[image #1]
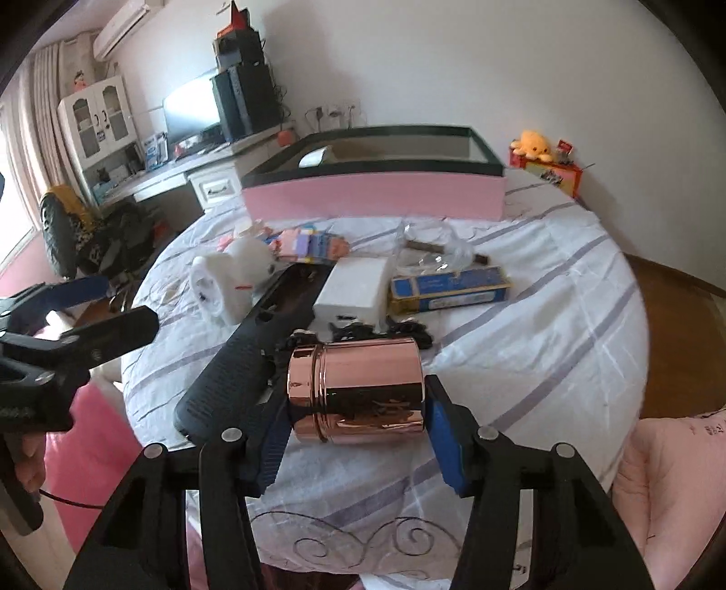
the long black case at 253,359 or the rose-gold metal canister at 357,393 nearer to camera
The long black case at 253,359 and the rose-gold metal canister at 357,393 differ in depth, and the closer of them is the rose-gold metal canister.
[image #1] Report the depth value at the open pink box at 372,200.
The range from the camera to the open pink box at 372,200 is 26.1 cm.
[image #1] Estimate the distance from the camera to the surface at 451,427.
From the lens, the surface at 451,427 is about 7.9 cm away.
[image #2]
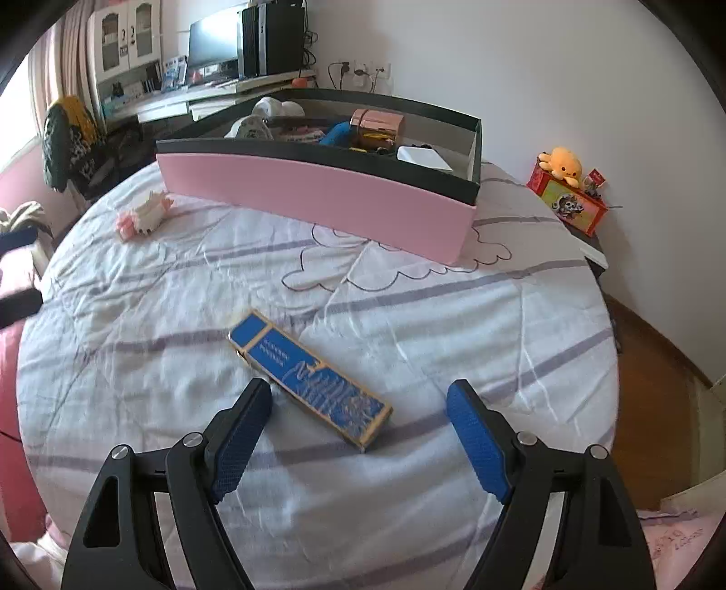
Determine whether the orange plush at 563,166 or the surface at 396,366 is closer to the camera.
Between the orange plush at 563,166 and the surface at 396,366, the lens is nearest to the surface at 396,366.
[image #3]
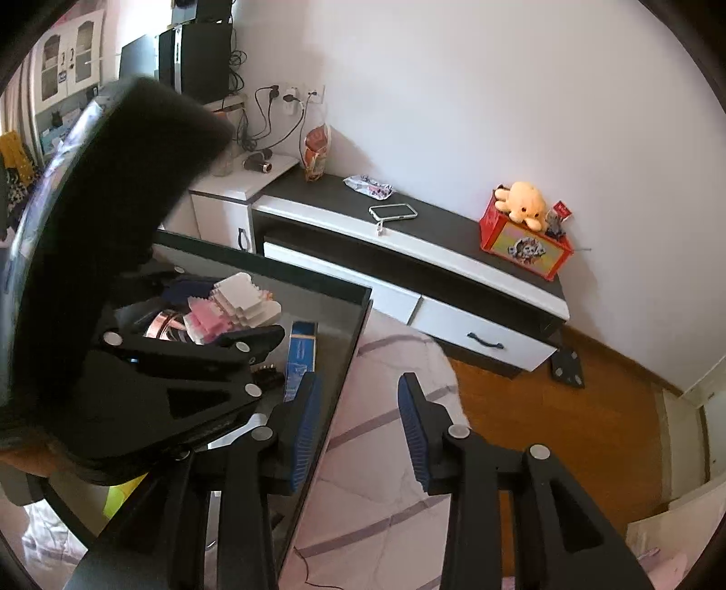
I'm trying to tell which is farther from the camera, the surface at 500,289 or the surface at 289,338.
Comparing the surface at 289,338 and the surface at 500,289, the more distant object is the surface at 500,289.
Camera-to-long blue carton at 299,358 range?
The camera sees the long blue carton at 299,358 at a depth of 18.8 cm.
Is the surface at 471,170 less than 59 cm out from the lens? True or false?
False.
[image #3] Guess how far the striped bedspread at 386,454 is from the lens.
In camera coordinates, the striped bedspread at 386,454 has a depth of 17.0 cm.
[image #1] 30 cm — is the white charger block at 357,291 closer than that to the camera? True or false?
True.
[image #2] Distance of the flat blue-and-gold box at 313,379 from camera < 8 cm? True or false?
False.
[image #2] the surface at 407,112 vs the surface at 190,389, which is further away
Comparing the surface at 407,112 with the surface at 190,389, the object at greater depth is the surface at 407,112.
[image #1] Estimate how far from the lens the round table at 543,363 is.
Looking through the camera, the round table at 543,363 is about 12.8 cm away.
